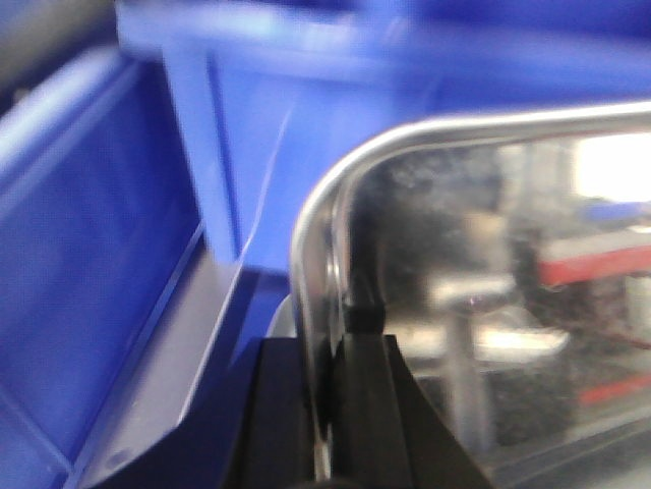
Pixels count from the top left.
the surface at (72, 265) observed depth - 10.0 in
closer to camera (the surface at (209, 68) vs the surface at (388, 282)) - The surface at (388, 282)
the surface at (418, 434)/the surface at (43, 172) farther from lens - The surface at (43, 172)
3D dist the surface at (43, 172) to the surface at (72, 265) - 2.5 in
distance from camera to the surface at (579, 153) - 4.4 in
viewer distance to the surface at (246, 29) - 8.4 in
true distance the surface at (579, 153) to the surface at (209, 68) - 6.9 in
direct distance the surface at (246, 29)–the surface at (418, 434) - 7.2 in
